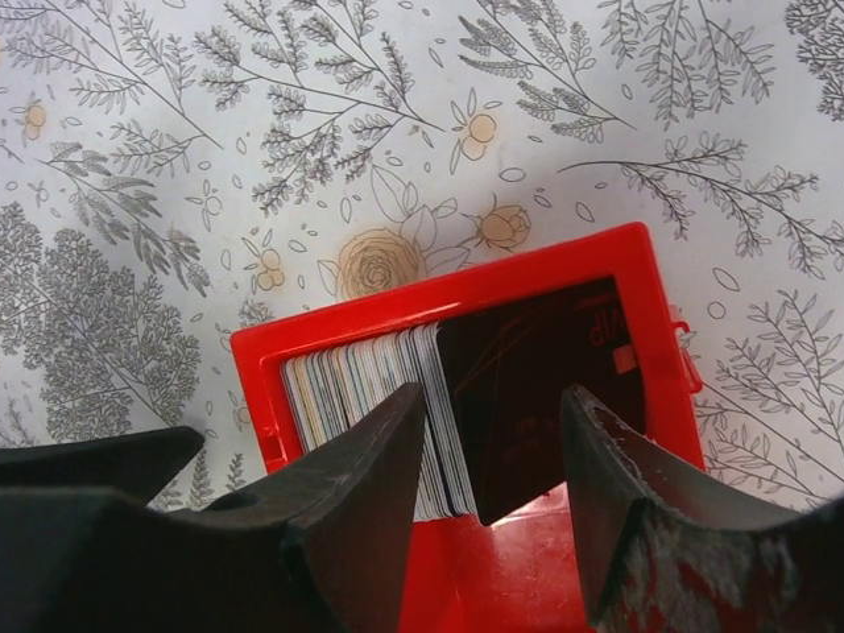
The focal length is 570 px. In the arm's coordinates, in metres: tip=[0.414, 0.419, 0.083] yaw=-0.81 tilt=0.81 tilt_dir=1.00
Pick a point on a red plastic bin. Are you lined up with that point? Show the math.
Red plastic bin: pixel (491, 574)
Where the gripper would land if lowered straight down: (492, 392)
Gap right in the picture ≈ -0.022 m
Gap up in the picture ≈ -0.092 m
Picture right, in the arm's axes = (cos(yaw), sin(yaw)) = (cos(-0.81), sin(-0.81)) = (0.689, -0.724)
Picture up, in the arm's axes = (-sin(yaw), cos(yaw)) = (0.724, 0.689)
Move = gap right × picture right + gap up × picture up = -0.022 × (0.689, -0.724) + (-0.092) × (0.724, 0.689) = (-0.082, -0.047) m
Target = tip + move = (0.414, 0.419) + (-0.082, -0.047) = (0.332, 0.372) m
Distance to move = √((-0.082)² + (-0.047)²) = 0.095 m
Lined up (within 0.02 m)? 0.095 ≥ 0.02, so no
